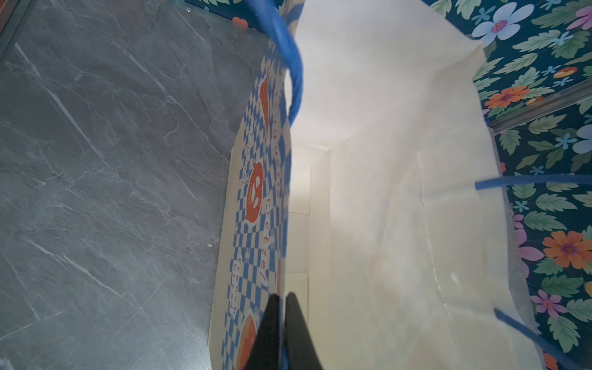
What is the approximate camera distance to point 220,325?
7.26 inches

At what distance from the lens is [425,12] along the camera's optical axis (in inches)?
5.24

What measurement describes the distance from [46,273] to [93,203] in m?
0.087

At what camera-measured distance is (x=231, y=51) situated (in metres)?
0.410

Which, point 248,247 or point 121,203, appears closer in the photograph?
point 248,247

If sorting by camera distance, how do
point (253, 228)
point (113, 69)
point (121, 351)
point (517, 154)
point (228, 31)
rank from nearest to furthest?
point (253, 228), point (121, 351), point (113, 69), point (228, 31), point (517, 154)

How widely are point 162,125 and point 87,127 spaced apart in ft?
0.314

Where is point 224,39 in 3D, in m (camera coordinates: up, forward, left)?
(0.275, 0.411, 0.121)

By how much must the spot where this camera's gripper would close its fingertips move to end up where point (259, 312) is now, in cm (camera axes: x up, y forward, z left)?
(-0.5, 0.4, 1.1)

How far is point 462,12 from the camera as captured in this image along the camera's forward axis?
407 mm

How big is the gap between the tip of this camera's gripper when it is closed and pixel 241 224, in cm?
6.9

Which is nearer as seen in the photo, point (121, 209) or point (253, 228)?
point (253, 228)

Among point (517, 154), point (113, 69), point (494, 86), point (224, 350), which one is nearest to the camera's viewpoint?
point (224, 350)

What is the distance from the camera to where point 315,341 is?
0.251m

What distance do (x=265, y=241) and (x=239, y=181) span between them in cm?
9.7

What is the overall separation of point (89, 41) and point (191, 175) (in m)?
0.255

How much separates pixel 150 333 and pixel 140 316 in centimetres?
2.4

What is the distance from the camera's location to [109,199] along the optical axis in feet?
0.934

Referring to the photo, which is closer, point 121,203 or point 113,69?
point 121,203

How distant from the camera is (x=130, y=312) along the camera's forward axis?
264mm

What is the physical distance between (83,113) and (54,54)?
9.7cm

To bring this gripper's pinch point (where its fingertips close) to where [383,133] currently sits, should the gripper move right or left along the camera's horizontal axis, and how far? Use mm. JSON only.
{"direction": "right", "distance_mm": 114}

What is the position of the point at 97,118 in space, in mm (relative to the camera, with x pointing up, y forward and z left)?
(94, 303, 276)

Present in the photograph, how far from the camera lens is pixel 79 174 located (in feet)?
0.919

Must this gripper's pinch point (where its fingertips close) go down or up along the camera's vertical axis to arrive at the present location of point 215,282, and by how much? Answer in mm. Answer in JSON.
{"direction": "down", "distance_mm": 71}

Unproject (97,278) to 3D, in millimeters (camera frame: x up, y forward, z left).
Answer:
(-109, 261, 237)

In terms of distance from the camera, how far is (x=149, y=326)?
0.874 ft
